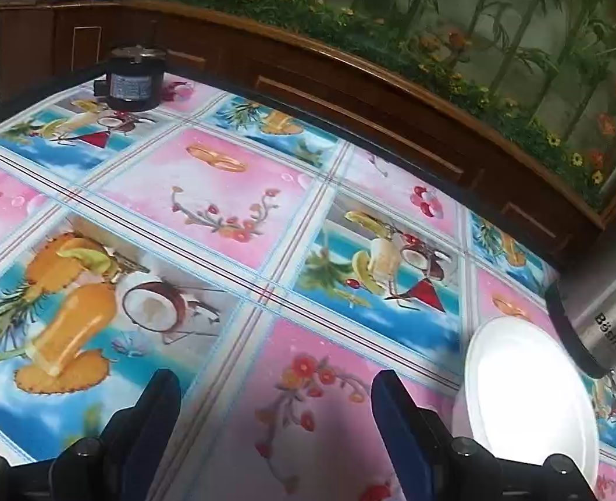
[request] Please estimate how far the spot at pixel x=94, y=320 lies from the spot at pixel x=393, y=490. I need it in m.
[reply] They're about 0.166 m apart.
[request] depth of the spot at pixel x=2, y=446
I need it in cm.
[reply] Close to 8.8 cm.
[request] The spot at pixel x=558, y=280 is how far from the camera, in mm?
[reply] It's roughly 325 mm from the lens.
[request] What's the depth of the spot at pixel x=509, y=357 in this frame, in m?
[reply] Around 0.189 m.
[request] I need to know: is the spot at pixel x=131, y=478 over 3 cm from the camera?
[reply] yes
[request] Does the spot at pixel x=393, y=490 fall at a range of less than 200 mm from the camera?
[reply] yes
